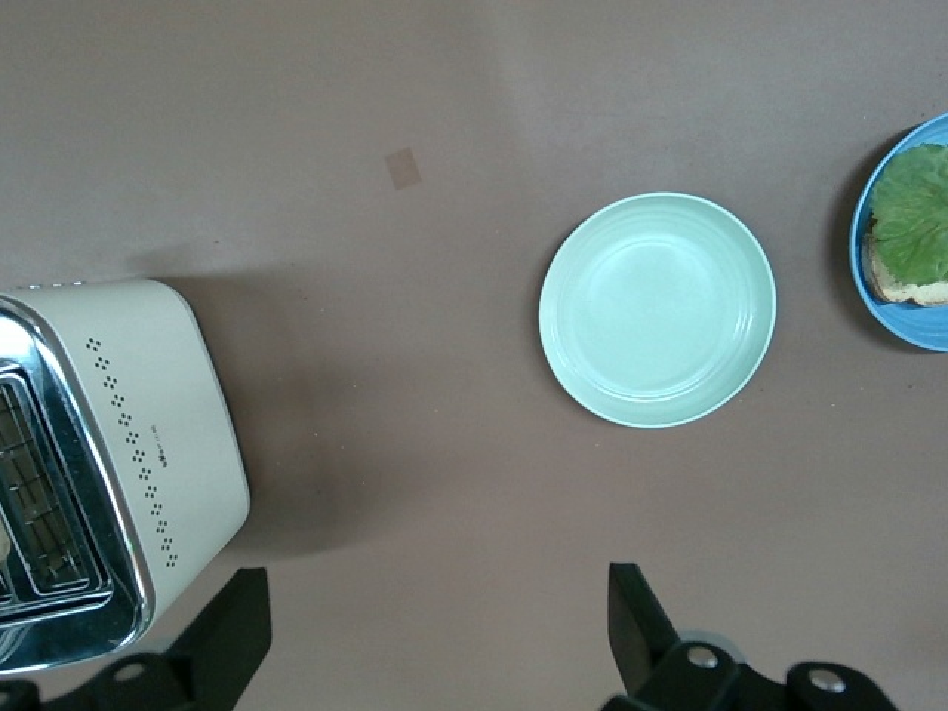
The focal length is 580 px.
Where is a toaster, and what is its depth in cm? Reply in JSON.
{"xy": [123, 482], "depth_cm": 36.8}
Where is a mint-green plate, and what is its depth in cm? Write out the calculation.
Pixel: (659, 295)
Edge pixels: (539, 310), (775, 310)
Apparent span = 775 − 539 = 236 px
Actual span ≈ 20.0 cm
Distance from the camera = focal length × actual span / apparent span = 580 × 20.0 / 236 = 49.2 cm
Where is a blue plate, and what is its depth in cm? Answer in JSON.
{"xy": [916, 325], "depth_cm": 49.2}
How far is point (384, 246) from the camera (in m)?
0.50
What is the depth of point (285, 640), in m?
0.58
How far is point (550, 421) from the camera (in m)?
0.53
